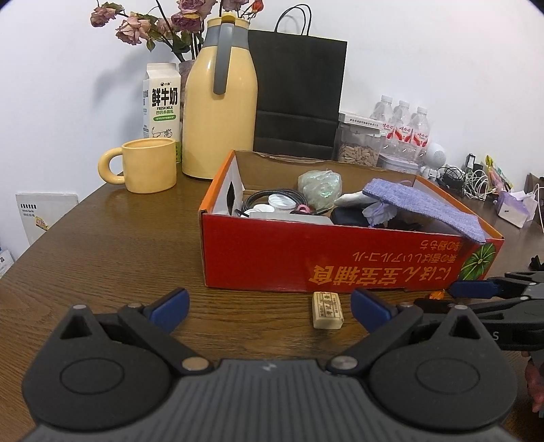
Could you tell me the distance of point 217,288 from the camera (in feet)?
0.695

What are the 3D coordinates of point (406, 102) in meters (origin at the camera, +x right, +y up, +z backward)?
(0.392, 0.361, -0.595)

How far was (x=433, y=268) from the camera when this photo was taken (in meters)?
0.208

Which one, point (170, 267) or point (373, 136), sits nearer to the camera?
point (170, 267)

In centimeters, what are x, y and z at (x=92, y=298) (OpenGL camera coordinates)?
(-15.5, -6.2, -17.4)

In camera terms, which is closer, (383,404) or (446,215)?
(383,404)

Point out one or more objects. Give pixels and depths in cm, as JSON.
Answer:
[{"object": "small cream block", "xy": [327, 309], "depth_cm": 18.6}]

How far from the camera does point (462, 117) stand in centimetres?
62.3

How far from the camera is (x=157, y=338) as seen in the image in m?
0.069

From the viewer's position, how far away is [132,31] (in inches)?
12.63

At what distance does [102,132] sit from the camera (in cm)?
62.1

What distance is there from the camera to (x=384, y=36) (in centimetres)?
51.8

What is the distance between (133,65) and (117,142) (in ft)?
0.792

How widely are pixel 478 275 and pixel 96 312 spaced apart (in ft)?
1.290

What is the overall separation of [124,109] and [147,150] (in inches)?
16.45

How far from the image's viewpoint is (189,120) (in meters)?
0.412

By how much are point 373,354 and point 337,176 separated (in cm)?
30.7

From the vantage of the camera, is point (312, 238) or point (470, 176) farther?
point (470, 176)
